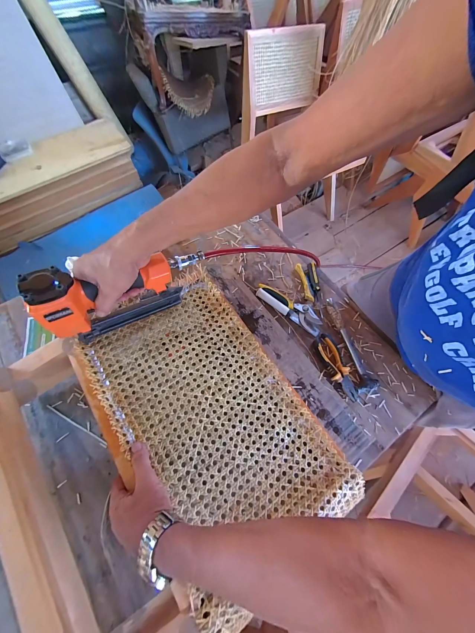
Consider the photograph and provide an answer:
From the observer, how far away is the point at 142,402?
415mm

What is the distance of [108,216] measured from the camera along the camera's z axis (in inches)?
64.72

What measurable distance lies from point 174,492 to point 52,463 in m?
0.306

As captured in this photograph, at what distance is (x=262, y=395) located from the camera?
1.456 feet

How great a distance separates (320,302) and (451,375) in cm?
39.0

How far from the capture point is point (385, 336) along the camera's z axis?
0.600 meters

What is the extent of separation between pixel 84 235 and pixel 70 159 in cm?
44.0

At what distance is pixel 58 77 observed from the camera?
4.450 feet

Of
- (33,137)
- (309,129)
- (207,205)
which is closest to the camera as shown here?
(309,129)

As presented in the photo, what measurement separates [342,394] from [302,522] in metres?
0.350

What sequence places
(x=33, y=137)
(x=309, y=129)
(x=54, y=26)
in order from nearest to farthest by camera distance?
(x=309, y=129) → (x=54, y=26) → (x=33, y=137)

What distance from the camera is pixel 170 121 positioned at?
1.536m

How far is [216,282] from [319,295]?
289mm

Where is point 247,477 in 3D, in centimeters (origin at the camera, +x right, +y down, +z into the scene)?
(1.7, 26.1, 38.6)

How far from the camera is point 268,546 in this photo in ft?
0.755

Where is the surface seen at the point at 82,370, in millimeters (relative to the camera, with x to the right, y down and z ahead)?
(-270, 94, 416)

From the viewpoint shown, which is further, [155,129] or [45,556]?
[155,129]

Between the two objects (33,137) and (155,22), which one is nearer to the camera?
(155,22)

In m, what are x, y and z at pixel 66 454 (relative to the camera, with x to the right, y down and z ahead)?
(-0.351, 0.283, 0.489)

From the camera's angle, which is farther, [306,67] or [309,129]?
[306,67]

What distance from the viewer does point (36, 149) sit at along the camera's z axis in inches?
53.93

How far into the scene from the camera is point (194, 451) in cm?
39.3

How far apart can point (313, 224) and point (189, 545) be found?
6.199 ft
